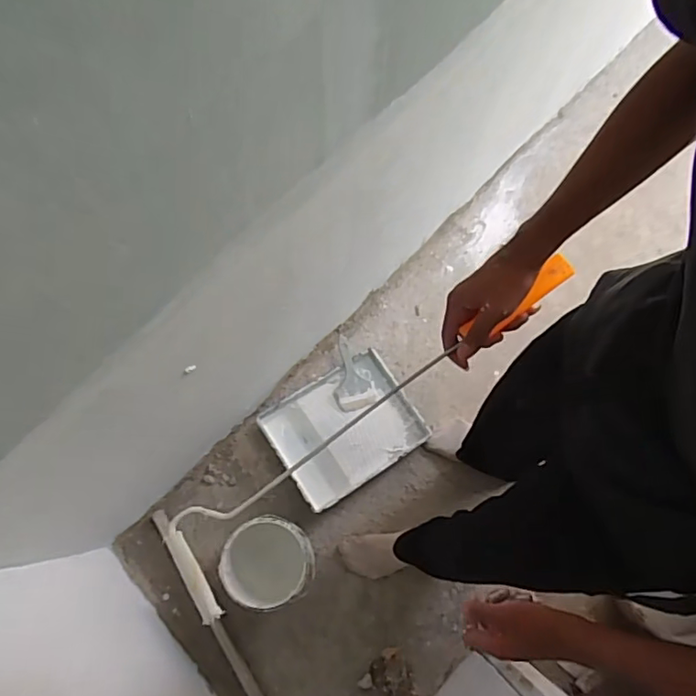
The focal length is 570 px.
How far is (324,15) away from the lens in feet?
1.81

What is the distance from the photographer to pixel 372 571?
139.2 centimetres

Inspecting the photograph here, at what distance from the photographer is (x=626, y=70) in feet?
6.41

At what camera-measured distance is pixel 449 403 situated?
1.51m

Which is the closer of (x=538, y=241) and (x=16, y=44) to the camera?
(x=16, y=44)

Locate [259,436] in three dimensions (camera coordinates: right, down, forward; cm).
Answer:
(-23.0, 23.0, 148.1)

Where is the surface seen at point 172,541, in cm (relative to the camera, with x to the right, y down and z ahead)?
(-22.1, 24.4, 71.8)

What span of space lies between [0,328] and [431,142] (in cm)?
85.2

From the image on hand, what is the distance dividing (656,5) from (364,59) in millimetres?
352

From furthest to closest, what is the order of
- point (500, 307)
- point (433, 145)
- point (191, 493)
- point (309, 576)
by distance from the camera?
point (191, 493), point (309, 576), point (433, 145), point (500, 307)

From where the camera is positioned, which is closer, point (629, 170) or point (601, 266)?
point (629, 170)

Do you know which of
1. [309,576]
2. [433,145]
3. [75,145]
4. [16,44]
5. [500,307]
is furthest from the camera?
[309,576]

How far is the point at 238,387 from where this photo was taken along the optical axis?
1.28 metres

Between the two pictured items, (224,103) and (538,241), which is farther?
(538,241)

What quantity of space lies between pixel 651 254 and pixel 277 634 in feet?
4.83

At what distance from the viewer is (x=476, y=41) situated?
3.028ft

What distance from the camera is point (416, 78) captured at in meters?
0.84

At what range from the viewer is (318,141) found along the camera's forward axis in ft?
2.33

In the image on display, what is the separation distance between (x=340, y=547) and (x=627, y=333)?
1.02 metres

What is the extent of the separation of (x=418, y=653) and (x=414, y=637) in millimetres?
36

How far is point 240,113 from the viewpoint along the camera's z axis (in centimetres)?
55.9

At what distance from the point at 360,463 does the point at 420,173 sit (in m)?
0.73

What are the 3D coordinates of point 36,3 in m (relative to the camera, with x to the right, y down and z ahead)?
(-0.185, -0.204, 0.337)
